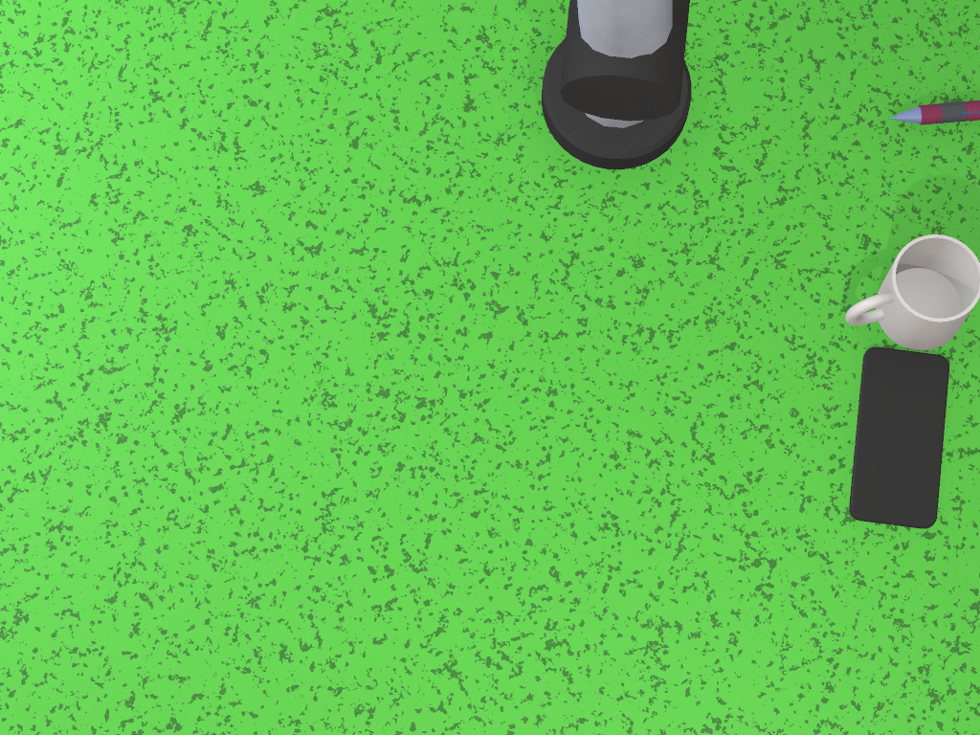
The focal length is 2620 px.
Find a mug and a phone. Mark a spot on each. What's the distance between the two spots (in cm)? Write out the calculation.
Mug: pixel (924, 293), depth ~ 226.2 cm
Phone: pixel (900, 437), depth ~ 222.3 cm
Gap in the image plane ~ 12.6 cm
Depth gap = 226.2 - 222.3 = 3.9 cm
Total distance = sqrt(gap in the image plane**2 + depth gap**2) = sqrt(12.6**2 + 3.9**2) = 13.2 cm
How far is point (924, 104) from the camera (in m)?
2.30
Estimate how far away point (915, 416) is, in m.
2.23
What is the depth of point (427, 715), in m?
2.16
